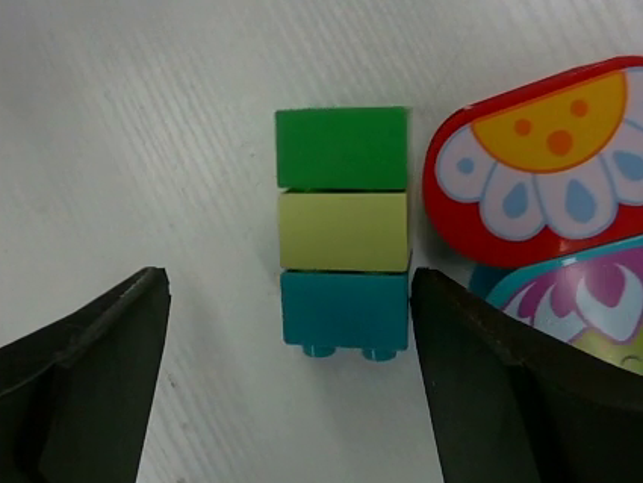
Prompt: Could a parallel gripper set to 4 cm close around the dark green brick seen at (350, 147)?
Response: Yes

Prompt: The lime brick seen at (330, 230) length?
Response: 3.1 cm

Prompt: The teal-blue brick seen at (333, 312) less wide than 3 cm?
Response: Yes

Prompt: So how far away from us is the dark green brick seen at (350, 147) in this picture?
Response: 14.0 cm

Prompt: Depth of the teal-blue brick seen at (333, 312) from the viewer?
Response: 14.8 cm

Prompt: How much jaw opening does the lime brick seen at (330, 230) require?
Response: 1.8 cm

